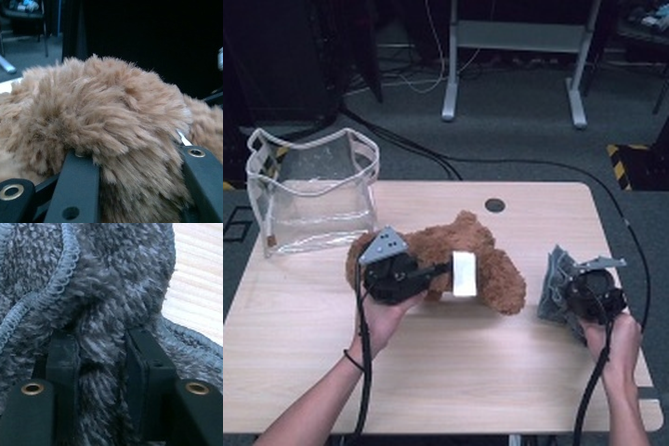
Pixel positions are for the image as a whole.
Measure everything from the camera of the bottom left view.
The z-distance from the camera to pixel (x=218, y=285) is 235 mm.
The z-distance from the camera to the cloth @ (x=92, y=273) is 90 mm.
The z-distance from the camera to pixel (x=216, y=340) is 215 mm.
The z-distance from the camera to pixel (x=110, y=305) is 95 mm.
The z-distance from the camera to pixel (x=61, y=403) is 75 mm.
